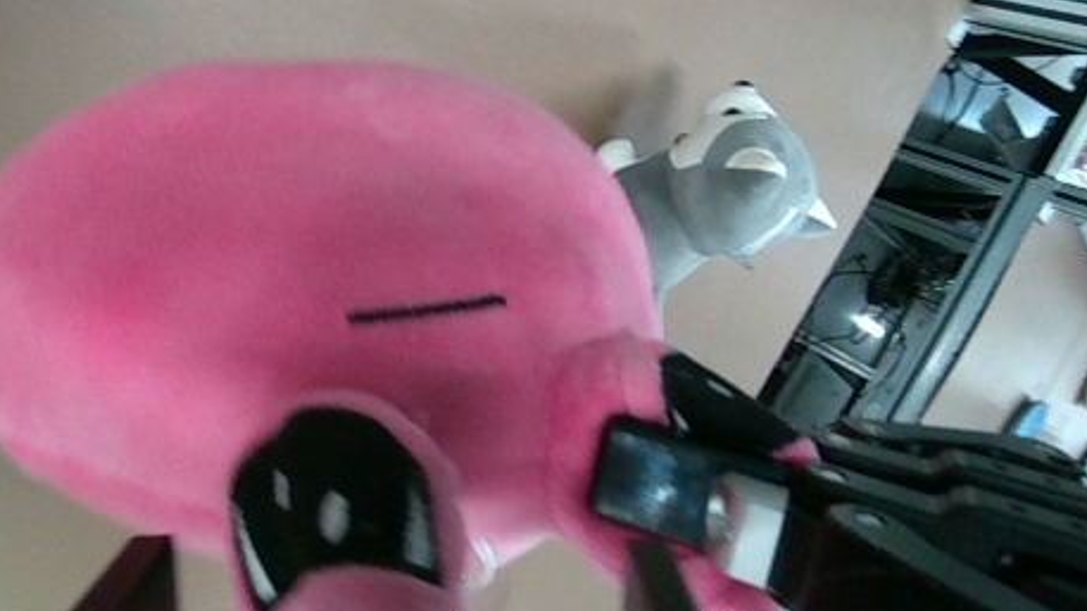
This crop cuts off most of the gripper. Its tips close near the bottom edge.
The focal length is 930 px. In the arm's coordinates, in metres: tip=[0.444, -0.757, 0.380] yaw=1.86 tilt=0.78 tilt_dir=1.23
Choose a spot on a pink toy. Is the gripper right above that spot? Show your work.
Pink toy: pixel (315, 319)
Spot straight below the gripper: (274, 473)
Offset right in the image ~ 0.033 m
Offset up in the image ~ 0.006 m
Image right, in the arm's axes = (cos(yaw), sin(yaw)) = (cos(1.86), sin(1.86)) = (-0.285, 0.958)
Image up, in the arm's axes = (-sin(yaw), cos(yaw)) = (-0.958, -0.285)
Move = offset right * image right + offset up * image up = 0.033 * (-0.285, 0.958) + 0.006 * (-0.958, -0.285) = (-0.015, 0.030) m
Target = tip + move = (0.444, -0.757) + (-0.015, 0.030) = (0.429, -0.727) m
Distance to move = sqrt((-0.015)**2 + 0.030**2) = 0.034 m
Lined up (within 0.02 m)? 0.034 >= 0.02, so no
